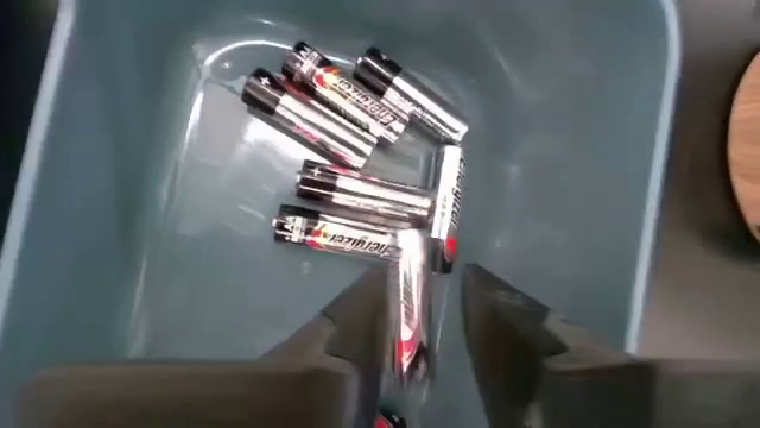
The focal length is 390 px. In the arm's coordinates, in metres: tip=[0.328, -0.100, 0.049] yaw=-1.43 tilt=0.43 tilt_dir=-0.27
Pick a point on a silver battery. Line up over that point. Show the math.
Silver battery: at (409, 296)
Spot straight below the gripper: (394, 269)
Offset right in the image ~ 0.006 m
Offset up in the image ~ -0.010 m
Image right, in the arm's axes = (cos(yaw), sin(yaw)) = (cos(-1.43), sin(-1.43)) = (0.140, -0.990)
Image up, in the arm's axes = (-sin(yaw), cos(yaw)) = (0.990, 0.140)
Move = offset right * image right + offset up * image up = 0.006 * (0.140, -0.990) + (-0.010) * (0.990, 0.140) = (-0.009, -0.007) m
Target = tip + move = (0.328, -0.100) + (-0.009, -0.007) = (0.319, -0.107) m
Distance to move = sqrt((-0.009)**2 + (-0.007)**2) = 0.011 m
Lined up before the move (within 0.02 m)? 0.011 < 0.02, so yes
